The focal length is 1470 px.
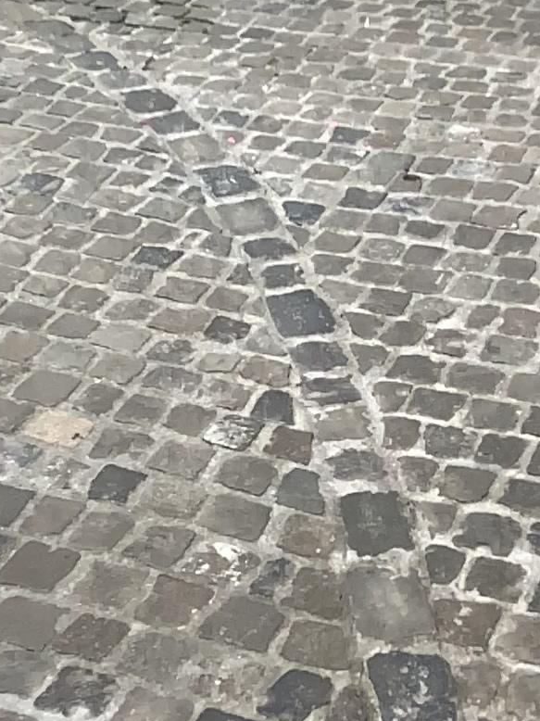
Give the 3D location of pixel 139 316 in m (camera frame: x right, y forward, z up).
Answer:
(-0.25, 2.88, 0.09)

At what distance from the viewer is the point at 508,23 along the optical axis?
427 centimetres

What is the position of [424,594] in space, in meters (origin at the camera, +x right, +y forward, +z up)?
(0.23, 2.16, -0.34)

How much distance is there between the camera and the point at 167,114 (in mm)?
3728

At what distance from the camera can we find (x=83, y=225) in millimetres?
3202

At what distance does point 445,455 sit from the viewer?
245 centimetres

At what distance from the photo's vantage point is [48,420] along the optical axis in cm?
257

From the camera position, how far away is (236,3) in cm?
448

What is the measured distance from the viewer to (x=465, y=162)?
11.3ft

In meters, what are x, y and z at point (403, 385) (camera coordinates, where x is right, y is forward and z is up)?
(0.24, 2.64, -0.04)

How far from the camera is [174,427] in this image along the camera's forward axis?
2548 mm

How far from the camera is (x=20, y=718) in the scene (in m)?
1.98
